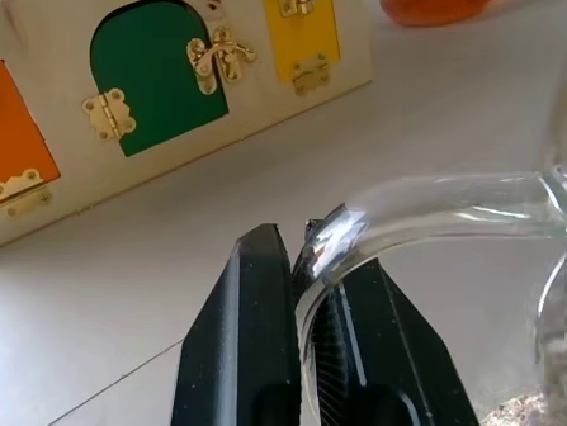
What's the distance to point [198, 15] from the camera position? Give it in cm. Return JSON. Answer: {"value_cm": 27.1}
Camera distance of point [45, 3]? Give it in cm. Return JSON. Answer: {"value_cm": 23.0}
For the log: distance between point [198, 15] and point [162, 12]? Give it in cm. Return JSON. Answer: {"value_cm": 2.1}
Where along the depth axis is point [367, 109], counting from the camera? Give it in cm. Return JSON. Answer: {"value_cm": 32.1}
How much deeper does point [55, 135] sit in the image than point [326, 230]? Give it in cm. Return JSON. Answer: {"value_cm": 17.5}
